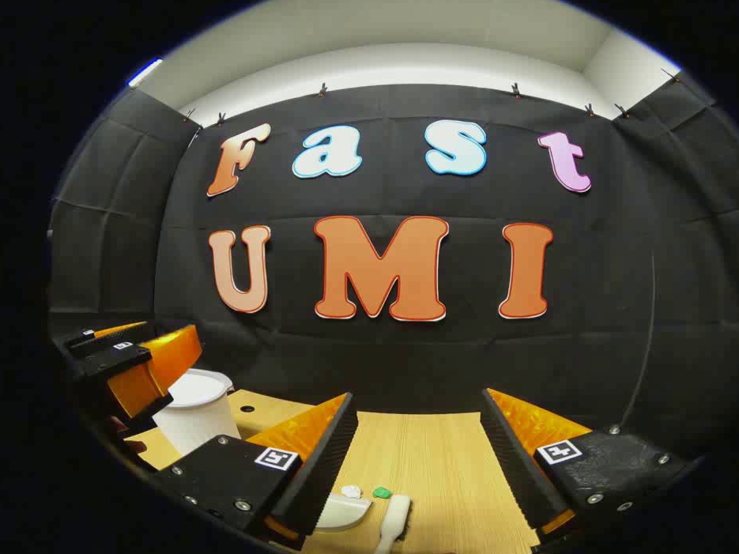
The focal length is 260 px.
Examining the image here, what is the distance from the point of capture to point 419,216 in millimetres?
603

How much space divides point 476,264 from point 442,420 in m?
0.526

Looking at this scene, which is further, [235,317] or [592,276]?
[235,317]

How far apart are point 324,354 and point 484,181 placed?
70.1 cm

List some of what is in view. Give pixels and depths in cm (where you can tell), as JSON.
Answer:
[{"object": "pale wooden worktop", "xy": [439, 456], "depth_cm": 44.4}, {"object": "small white broom", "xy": [394, 525]}]

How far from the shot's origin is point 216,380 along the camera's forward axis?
39.0cm

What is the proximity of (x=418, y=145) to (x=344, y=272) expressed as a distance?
447 millimetres

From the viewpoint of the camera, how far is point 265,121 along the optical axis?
0.705m

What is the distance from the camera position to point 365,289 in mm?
633

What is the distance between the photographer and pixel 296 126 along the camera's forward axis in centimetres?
68.2

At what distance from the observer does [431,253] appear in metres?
0.600

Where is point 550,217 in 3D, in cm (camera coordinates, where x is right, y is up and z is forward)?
(49.1, 19.3, 54.9)

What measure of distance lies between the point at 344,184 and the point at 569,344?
32.79 inches

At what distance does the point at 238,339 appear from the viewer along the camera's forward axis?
2.355 feet

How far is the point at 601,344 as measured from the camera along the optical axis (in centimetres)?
51.4

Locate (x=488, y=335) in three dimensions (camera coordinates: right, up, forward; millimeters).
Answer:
(306, -175, 591)
